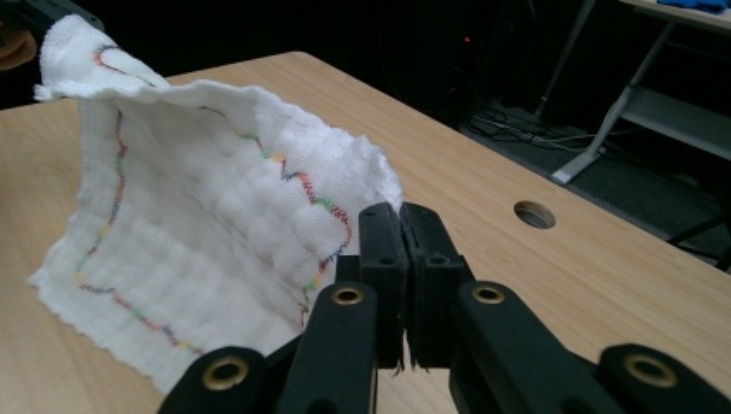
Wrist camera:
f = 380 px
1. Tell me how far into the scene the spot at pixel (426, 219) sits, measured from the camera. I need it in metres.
0.096 metres.
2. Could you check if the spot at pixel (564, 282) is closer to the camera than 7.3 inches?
No.
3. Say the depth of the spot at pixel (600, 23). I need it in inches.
68.0 inches.
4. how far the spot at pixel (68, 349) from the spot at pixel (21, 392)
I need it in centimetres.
3.1 centimetres.
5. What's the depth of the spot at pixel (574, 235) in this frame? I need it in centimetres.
42.8 centimetres.
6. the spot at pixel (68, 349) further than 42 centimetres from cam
No.
